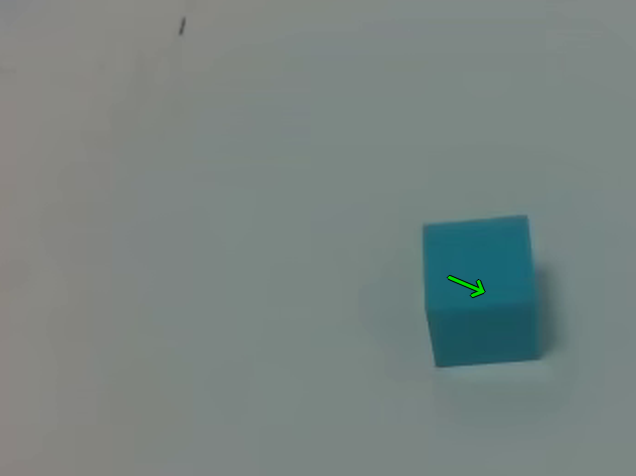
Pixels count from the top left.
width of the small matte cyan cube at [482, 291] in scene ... 1.7 inches
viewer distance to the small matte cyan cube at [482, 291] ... 16.1 inches
